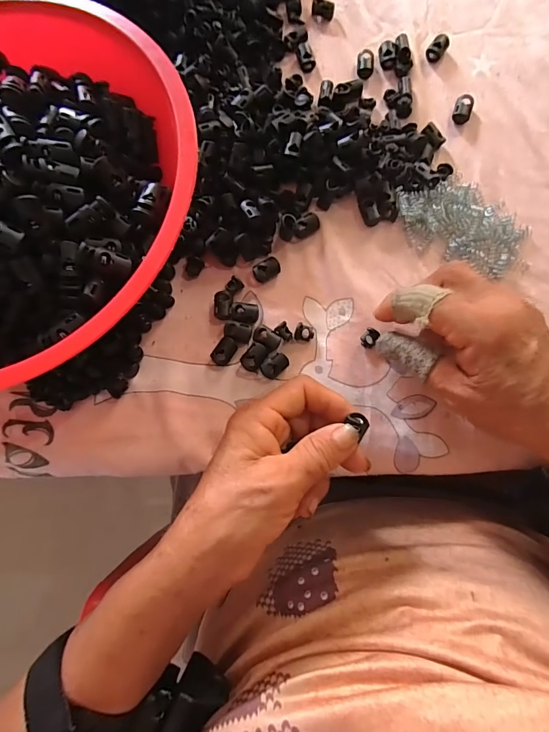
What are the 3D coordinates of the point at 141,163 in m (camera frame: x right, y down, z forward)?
(-0.086, -0.132, 0.250)

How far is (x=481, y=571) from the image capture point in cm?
23.4

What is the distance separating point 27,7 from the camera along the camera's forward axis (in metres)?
0.246

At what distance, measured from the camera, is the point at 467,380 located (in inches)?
8.70

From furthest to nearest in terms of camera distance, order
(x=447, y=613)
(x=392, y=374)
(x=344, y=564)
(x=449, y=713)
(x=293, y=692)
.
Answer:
(x=392, y=374) → (x=344, y=564) → (x=447, y=613) → (x=293, y=692) → (x=449, y=713)

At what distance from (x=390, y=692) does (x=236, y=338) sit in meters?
0.215

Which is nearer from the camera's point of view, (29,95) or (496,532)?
(29,95)

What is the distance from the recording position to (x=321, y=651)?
0.205 meters

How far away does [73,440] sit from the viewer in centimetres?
26.9

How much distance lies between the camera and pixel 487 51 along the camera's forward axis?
1.108 ft

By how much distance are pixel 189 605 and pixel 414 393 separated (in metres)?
0.193

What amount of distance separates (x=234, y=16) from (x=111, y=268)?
0.845 feet

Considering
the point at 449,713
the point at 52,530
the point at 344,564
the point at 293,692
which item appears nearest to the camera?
the point at 449,713

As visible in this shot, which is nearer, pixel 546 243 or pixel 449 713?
pixel 449 713

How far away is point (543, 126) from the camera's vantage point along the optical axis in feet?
1.053

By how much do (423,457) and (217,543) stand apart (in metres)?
0.157

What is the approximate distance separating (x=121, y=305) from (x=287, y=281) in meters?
0.137

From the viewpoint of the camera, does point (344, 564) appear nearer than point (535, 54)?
Yes

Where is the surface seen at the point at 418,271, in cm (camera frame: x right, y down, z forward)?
(11.0, -7.3, 29.5)

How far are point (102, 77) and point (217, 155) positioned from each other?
8.5 cm

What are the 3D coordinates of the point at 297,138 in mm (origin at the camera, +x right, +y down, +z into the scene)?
(17, -171, 289)

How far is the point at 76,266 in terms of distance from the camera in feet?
0.707

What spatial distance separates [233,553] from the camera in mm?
188
